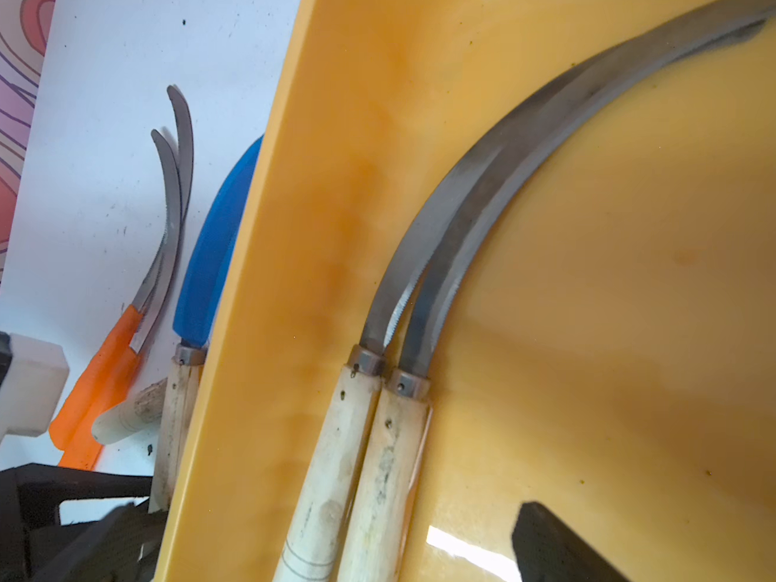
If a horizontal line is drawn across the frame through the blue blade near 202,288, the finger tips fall below it.
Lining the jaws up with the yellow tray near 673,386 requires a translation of 10 cm right and 1 cm up.
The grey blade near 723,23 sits 17 cm from the gripper's fingertips.
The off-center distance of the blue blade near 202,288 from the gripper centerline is 8 cm left.
